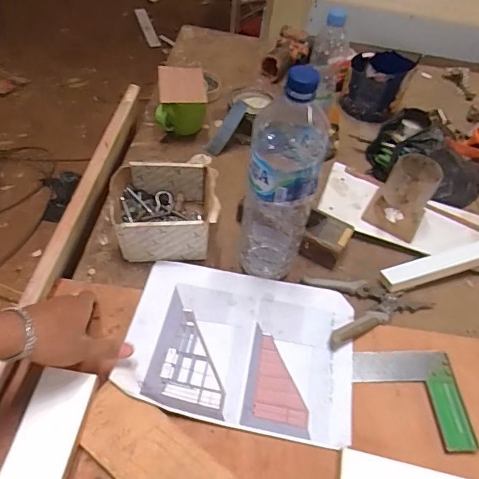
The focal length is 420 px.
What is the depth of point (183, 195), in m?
0.60
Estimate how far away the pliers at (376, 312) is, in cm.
61.3
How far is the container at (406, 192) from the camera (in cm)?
68.1
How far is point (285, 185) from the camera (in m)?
0.49
